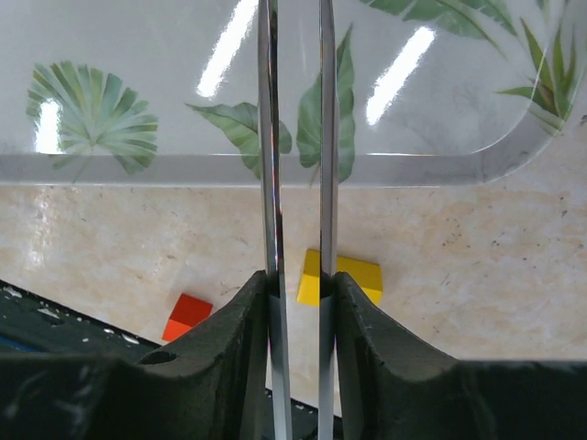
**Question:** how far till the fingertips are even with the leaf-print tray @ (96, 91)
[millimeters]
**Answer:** About 102 mm, forward only.

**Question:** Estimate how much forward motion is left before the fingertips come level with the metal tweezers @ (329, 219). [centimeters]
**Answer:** Approx. 0.6 cm.

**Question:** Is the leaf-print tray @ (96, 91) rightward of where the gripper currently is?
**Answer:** No

